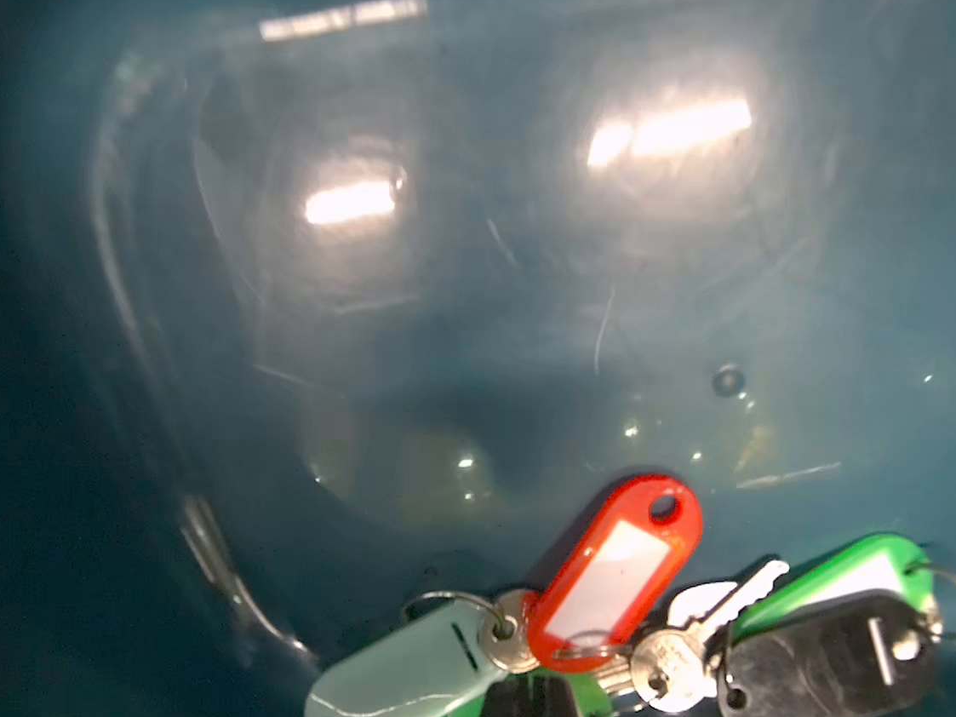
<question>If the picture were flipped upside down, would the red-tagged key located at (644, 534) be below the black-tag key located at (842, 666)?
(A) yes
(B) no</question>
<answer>(A)</answer>
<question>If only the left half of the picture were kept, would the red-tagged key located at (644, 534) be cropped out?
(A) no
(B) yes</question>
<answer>(B)</answer>
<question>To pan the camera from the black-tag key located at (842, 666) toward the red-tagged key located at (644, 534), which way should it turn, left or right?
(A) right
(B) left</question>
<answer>(B)</answer>
